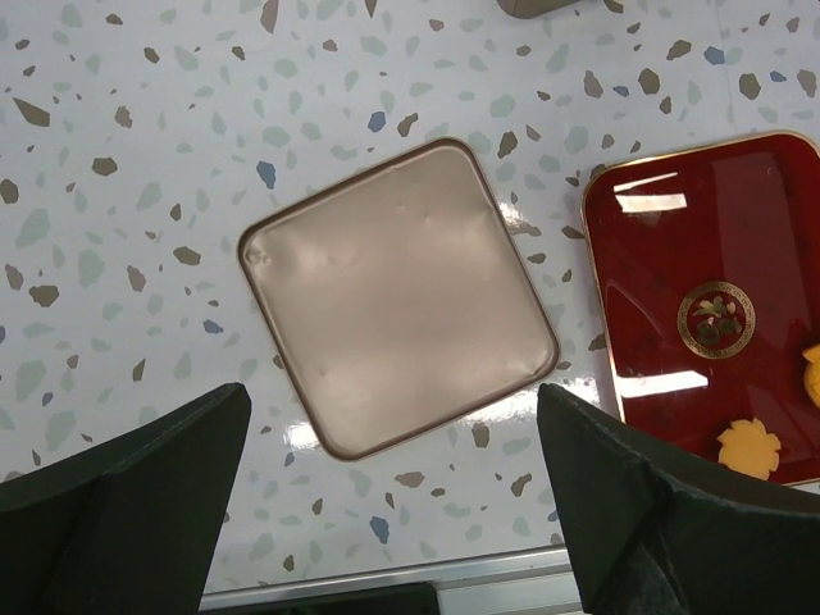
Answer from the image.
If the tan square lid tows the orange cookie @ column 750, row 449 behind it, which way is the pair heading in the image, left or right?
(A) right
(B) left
(B)
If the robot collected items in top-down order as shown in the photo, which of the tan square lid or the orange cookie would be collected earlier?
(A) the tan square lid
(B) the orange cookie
(A)
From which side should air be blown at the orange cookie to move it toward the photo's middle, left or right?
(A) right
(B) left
(A)
